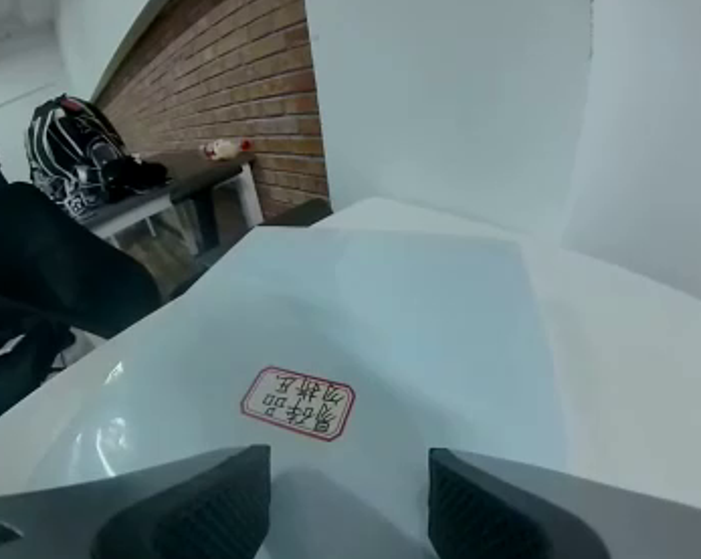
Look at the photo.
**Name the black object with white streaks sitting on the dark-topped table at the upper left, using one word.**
Backpack

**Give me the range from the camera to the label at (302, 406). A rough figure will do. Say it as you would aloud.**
twelve centimetres

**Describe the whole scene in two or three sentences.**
Two dark gripper fingers reach in from the bottom edge over a pale, smooth surface with a small red-bordered label bearing handwritten-looking dark characters. Behind it, a black backpack and a few other items rest on a dark-topped table beside a brick wall. Plain white walls or panels fill the upper right.

